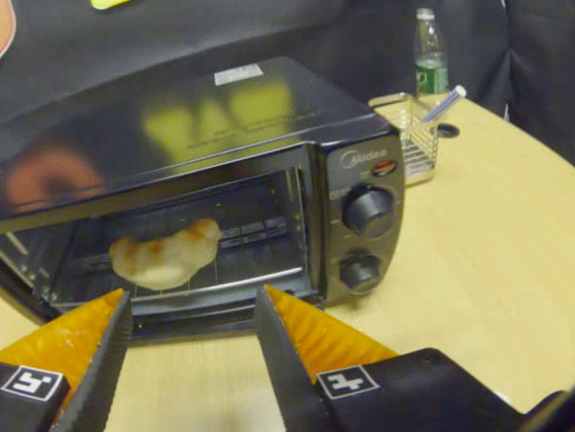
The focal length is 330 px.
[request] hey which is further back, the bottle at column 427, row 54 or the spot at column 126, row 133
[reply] The bottle at column 427, row 54
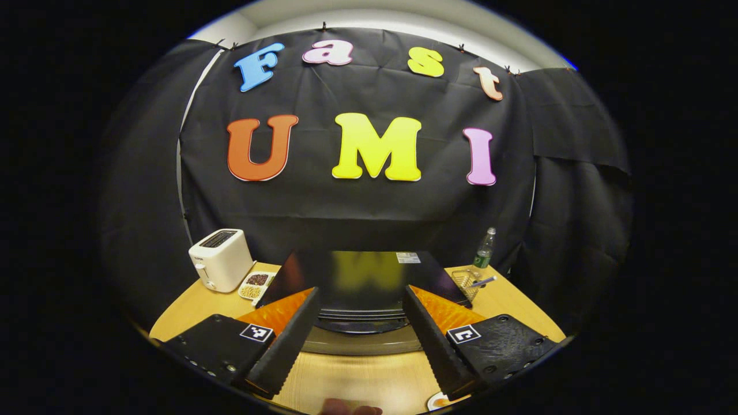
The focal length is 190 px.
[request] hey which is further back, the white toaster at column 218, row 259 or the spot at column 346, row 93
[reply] The spot at column 346, row 93
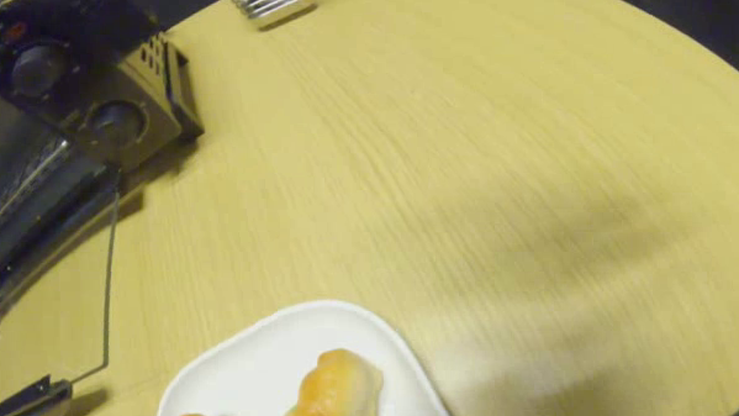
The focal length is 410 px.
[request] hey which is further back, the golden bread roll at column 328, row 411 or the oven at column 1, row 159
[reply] The oven
